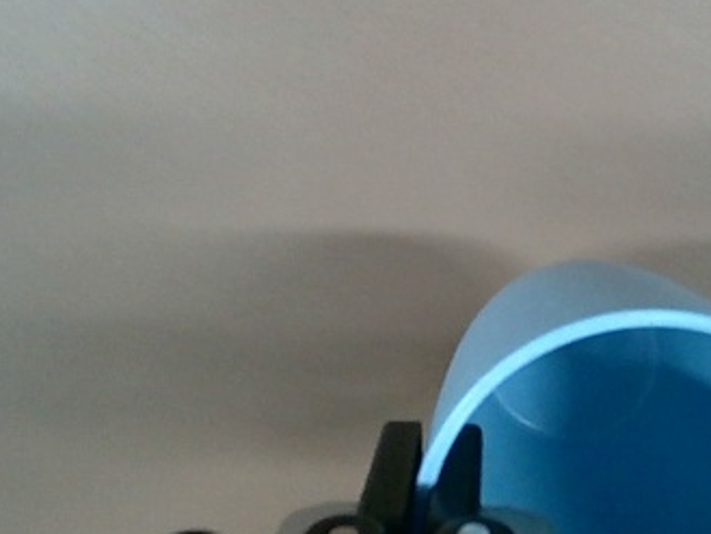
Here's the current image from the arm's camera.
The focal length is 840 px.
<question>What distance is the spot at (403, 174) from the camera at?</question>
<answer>279 millimeters.</answer>
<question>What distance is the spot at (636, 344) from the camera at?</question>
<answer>237 millimeters.</answer>
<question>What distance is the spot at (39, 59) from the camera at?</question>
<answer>283 millimeters.</answer>
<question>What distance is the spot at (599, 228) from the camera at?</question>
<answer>275 millimeters.</answer>
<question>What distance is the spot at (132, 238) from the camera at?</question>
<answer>295 millimeters.</answer>
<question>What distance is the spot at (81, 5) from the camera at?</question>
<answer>277 millimeters.</answer>
